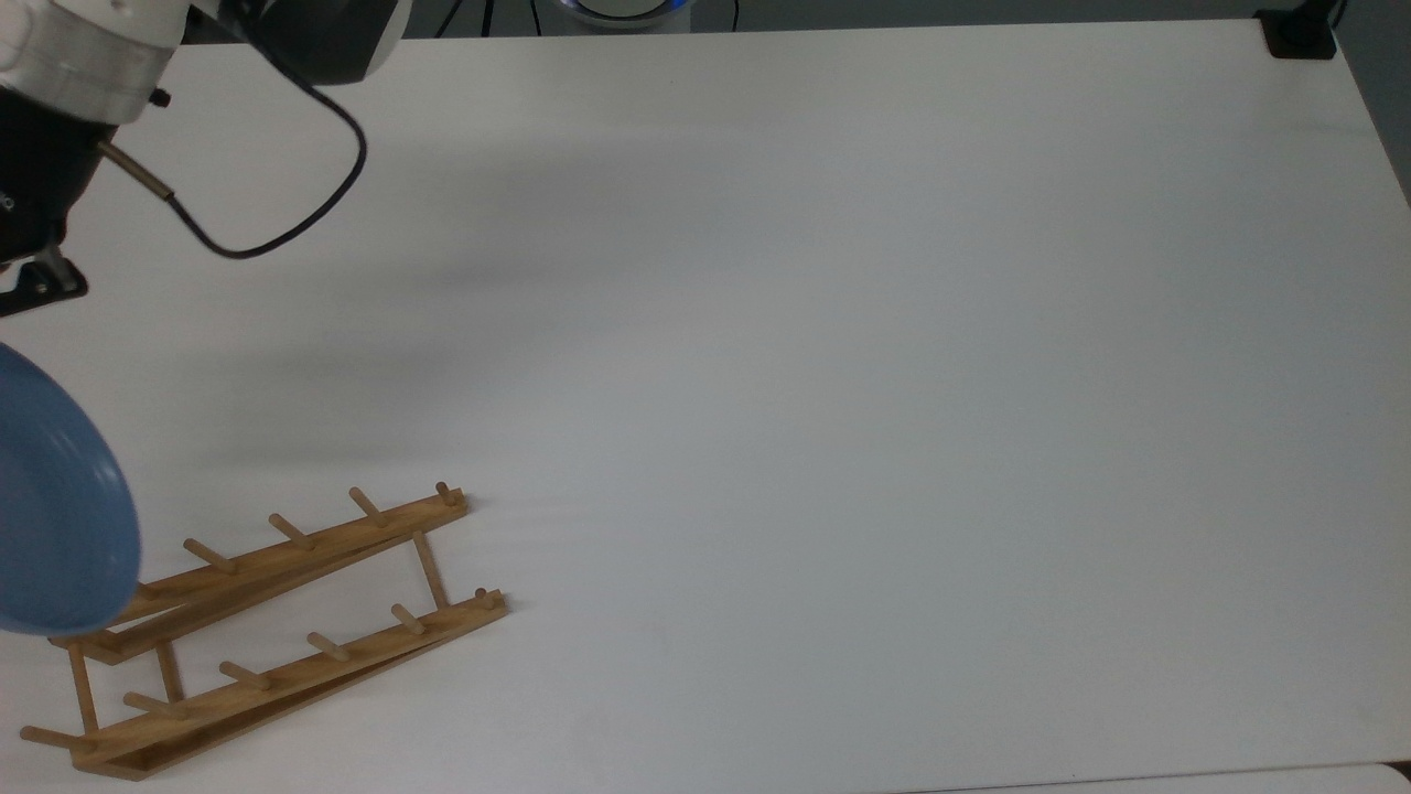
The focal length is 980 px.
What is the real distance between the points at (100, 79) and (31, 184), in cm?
6.9
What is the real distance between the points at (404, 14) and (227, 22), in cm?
9.8
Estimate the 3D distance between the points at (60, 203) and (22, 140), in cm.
4.2
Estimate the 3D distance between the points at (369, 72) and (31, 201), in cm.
19.4
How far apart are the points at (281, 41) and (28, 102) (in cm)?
13.0
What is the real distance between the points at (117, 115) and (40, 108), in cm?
3.9
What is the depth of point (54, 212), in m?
0.518
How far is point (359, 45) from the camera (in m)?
0.566
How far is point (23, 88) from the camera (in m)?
0.477
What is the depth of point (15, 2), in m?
0.448
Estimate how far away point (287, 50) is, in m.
0.561
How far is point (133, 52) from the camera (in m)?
0.480
